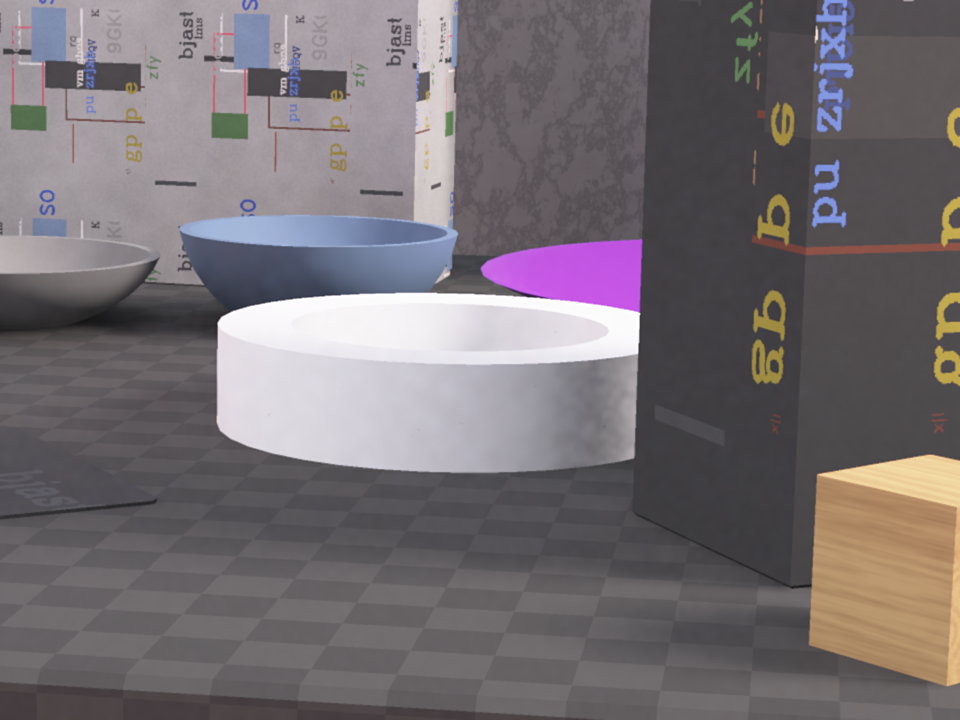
distance from camera to pixel <538, 102>:
490 cm
farther item, the cube at <890, 566> vs the bowl at <314, 266>:
The bowl
pixel <471, 362> distance from viewpoint:
54 cm
real distance the cube at <890, 566> to the bowl at <314, 266>:
33 cm
